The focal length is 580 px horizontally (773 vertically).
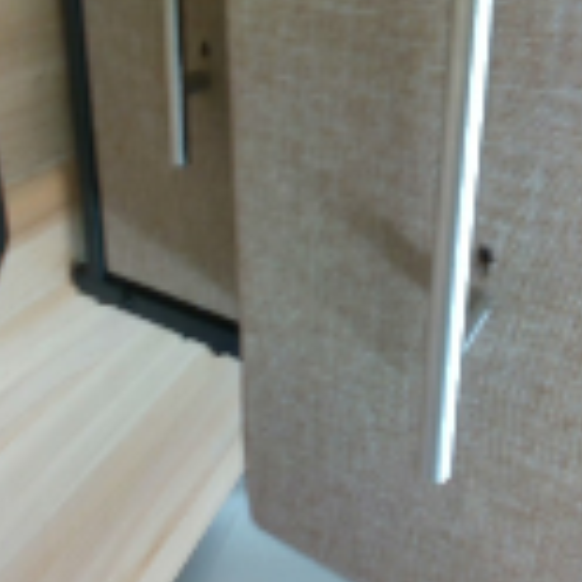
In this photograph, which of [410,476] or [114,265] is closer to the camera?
[410,476]

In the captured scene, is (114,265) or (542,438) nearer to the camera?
(542,438)

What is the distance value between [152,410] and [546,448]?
0.46m

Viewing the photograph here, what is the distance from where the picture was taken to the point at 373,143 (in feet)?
0.71

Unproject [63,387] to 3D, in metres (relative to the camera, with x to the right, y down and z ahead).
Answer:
(-0.192, 0.061, 0.494)

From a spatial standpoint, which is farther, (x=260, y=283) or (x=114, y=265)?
(x=114, y=265)

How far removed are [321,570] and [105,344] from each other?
0.44m

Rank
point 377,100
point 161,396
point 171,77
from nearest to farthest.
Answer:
point 377,100
point 171,77
point 161,396

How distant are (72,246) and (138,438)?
0.597 ft

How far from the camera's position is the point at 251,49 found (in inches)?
9.08

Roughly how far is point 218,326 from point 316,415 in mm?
181

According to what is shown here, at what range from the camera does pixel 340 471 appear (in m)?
0.27

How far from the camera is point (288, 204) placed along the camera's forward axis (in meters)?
0.24

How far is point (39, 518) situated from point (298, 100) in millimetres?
390

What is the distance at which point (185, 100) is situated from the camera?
38.0cm

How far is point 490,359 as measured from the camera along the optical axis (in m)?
0.22

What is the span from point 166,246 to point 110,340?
133mm

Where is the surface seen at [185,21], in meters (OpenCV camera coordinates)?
(-0.070, -0.135, 0.389)

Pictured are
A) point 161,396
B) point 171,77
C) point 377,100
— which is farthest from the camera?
point 161,396

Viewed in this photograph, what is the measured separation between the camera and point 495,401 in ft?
0.74

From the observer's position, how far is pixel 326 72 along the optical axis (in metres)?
0.22

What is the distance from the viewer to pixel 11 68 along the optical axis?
411mm

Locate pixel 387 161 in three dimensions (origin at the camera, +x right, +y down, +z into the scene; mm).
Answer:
(36, -36, 216)
